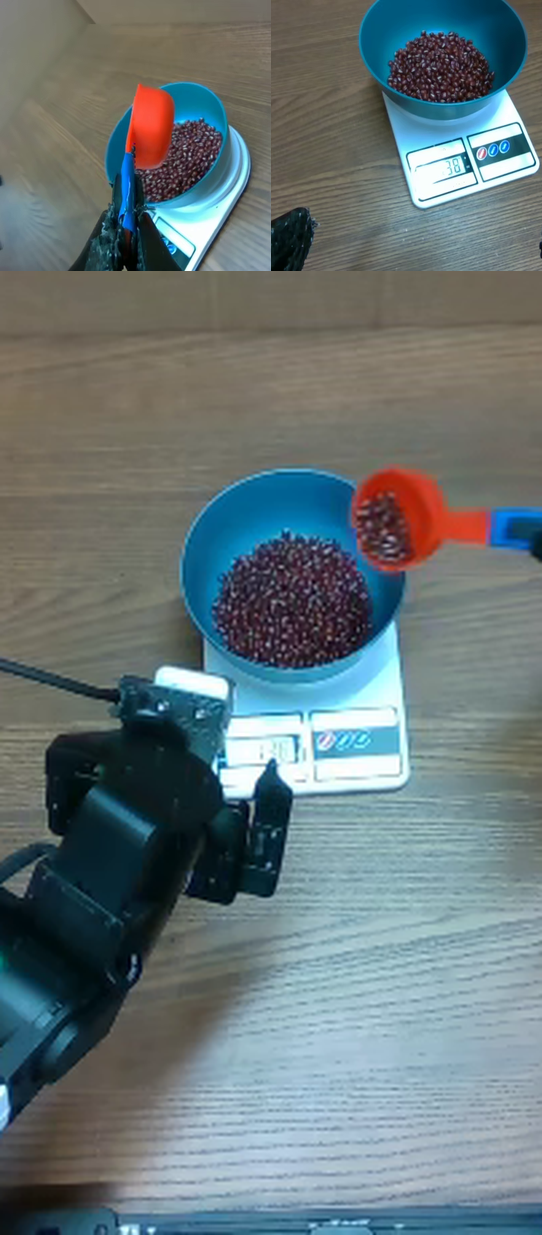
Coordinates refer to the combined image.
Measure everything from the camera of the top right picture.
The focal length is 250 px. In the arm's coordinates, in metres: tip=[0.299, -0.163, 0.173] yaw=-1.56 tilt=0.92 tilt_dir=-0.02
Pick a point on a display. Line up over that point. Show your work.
Display: at (442, 167)
Where the gripper would land: (423, 244)
Error right in the picture ≈ 0.020 m
Error up in the picture ≈ 0.078 m
Picture right, in the arm's axes = (cos(yaw), sin(yaw)) = (cos(-1.56), sin(-1.56)) = (0.011, -1.000)
Picture up, in the arm's axes = (-sin(yaw), cos(yaw)) = (1.000, 0.011)
Move = error right × picture right + error up × picture up = 0.020 × (0.011, -1.000) + 0.078 × (1.000, 0.011) = (0.078, -0.019) m
New position = tip + move = (0.299, -0.163) + (0.078, -0.019) = (0.377, -0.182) m
Length of the move = √(0.078² + (-0.019)²) = 0.080 m
Lined up before moving (within 0.02 m)? 0.080 ≥ 0.02, so no
